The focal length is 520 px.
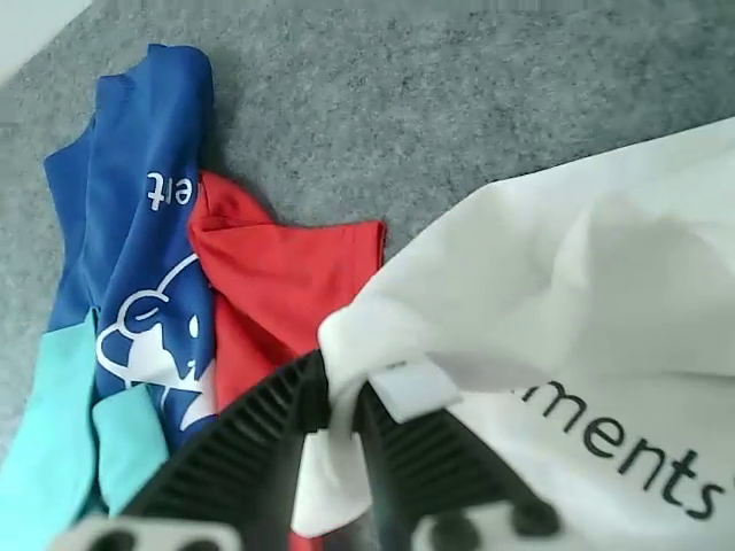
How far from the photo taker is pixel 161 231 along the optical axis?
26.1 centimetres

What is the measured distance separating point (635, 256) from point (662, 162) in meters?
0.036

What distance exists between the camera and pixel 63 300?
298 millimetres

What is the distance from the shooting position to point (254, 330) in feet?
0.781

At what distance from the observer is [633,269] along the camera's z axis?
0.160m

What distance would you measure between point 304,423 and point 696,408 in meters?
0.116

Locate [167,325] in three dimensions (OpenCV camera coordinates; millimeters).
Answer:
(-96, 24, 252)

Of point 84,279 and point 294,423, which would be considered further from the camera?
point 84,279

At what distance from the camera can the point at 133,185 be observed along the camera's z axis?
28.3cm

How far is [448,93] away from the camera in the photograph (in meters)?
0.239

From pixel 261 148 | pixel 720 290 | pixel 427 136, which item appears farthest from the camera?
pixel 261 148

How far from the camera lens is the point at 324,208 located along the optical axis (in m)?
0.257

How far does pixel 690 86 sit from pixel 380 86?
0.133 metres

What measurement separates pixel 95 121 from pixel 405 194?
0.200m

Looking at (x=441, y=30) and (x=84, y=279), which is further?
(x=84, y=279)

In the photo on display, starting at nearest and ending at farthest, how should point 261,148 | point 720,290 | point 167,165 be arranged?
point 720,290
point 167,165
point 261,148

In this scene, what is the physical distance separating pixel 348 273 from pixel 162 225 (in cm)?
10.1

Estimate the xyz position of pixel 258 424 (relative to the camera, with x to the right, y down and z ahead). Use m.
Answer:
(-0.021, 0.029, 0.102)

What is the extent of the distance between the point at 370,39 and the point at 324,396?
0.210 metres

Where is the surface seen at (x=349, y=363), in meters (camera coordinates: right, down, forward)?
(-0.004, 0.020, 0.122)

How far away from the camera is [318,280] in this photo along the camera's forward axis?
23.6cm

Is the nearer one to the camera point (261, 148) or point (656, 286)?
point (656, 286)

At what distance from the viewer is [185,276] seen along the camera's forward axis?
0.262 meters
